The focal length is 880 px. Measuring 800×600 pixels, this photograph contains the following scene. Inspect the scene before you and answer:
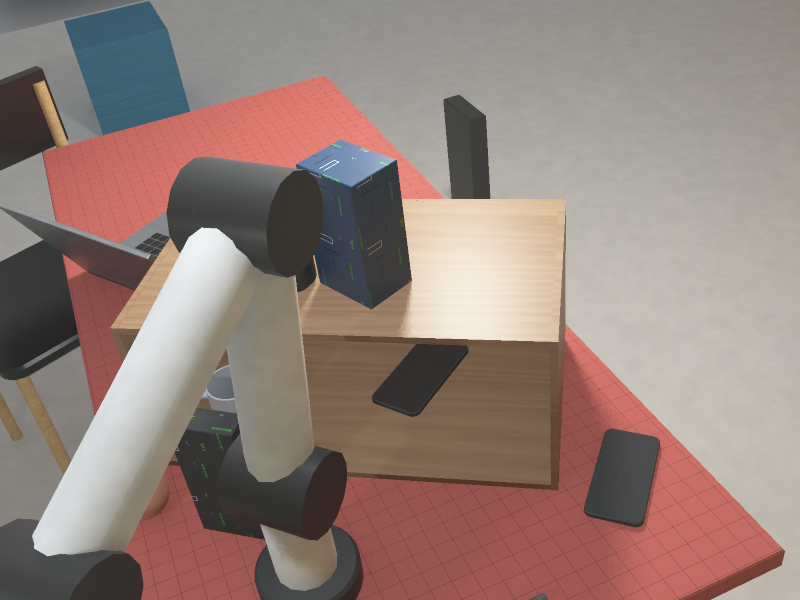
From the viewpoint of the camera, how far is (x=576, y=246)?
8.683 feet

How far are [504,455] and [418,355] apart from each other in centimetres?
22.2

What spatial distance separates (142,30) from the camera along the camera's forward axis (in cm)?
347.5

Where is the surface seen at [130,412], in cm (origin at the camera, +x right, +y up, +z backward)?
(-21.0, -8.8, -68.6)

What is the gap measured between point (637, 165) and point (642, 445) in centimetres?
204.6

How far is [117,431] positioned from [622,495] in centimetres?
61.8

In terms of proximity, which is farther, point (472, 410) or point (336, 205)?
point (472, 410)

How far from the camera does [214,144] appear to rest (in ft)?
6.311

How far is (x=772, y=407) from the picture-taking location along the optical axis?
2.050 meters

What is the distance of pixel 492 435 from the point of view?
1.143 metres

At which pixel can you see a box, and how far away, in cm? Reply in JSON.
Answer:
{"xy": [360, 223], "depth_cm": 93.8}

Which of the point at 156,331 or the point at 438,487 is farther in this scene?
the point at 438,487

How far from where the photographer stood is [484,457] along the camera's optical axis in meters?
1.114

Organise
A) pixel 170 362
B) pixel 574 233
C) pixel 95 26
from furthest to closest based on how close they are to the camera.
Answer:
pixel 95 26
pixel 574 233
pixel 170 362

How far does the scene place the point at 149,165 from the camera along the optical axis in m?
1.878

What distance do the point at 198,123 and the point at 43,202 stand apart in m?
1.485

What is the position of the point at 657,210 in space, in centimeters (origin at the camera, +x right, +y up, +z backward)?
(80.6, 28.0, -275.2)

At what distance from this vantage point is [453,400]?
1.202 meters
